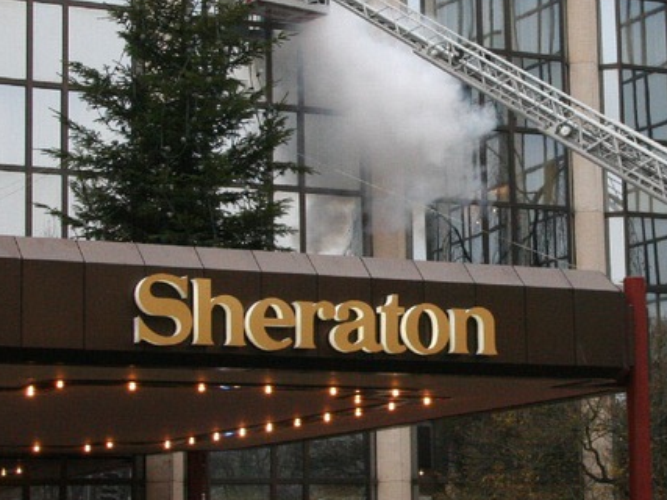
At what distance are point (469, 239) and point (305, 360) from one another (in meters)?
21.0

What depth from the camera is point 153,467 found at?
37569mm

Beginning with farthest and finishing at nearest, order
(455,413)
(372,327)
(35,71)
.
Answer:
(35,71)
(455,413)
(372,327)

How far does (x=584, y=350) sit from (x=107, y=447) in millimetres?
14554

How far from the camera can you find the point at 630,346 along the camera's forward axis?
71.3ft

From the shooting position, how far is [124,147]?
3241cm

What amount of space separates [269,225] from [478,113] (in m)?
9.62

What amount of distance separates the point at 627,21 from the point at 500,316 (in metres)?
23.3

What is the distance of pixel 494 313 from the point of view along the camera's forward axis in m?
20.9

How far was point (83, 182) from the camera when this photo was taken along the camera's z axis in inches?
1378

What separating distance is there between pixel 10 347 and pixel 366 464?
21.9 m

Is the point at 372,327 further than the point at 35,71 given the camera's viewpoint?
No

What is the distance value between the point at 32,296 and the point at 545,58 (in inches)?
1009

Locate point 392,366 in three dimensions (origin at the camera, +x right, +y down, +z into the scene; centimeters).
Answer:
(66, 128, 2029)

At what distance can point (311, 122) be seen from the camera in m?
39.8

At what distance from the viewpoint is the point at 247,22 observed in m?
37.4

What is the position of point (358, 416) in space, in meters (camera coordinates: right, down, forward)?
(0.38, 2.47, 27.40)

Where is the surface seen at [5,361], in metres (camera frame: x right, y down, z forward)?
(-3.22, 1.10, 18.53)

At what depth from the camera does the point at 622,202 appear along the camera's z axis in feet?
137

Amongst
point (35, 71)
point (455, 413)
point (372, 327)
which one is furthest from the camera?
point (35, 71)

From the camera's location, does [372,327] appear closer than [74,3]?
Yes

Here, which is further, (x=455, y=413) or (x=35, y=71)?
(x=35, y=71)

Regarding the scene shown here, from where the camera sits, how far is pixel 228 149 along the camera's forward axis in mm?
34259
